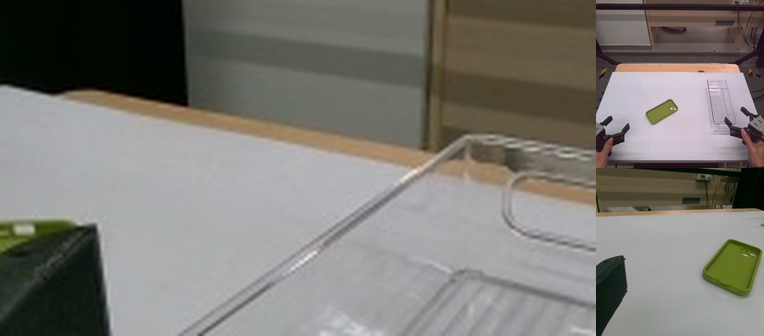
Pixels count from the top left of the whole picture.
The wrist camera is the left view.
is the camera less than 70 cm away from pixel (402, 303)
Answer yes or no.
yes
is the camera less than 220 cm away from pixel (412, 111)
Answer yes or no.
yes
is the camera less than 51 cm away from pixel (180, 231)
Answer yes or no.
yes
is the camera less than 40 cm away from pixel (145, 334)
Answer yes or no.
yes
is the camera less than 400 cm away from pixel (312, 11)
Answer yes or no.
yes
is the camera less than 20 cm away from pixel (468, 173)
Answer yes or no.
no
